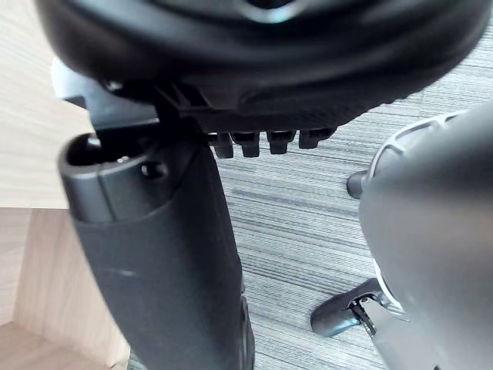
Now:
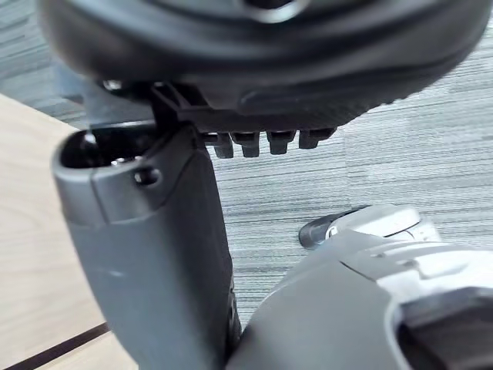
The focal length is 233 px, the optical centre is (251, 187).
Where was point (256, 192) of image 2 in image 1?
hidden
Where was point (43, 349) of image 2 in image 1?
hidden
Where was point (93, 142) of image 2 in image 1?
on the gripper
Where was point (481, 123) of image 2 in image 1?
out of view
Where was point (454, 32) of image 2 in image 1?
on the gripper
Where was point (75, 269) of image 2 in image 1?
hidden
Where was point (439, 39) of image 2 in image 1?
on the gripper
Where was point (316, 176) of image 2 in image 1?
[380, 121]
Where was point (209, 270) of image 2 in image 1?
on the gripper
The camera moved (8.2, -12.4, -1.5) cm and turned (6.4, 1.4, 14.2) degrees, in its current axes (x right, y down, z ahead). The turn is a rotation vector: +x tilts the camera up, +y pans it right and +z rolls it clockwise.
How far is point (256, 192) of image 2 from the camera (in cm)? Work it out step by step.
Match in image 1: hidden, so can't triangulate
Estimated depth ≈ 58.3 cm
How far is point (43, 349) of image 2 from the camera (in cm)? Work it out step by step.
Match in image 1: hidden, so can't triangulate
Estimated depth ≈ 39.1 cm
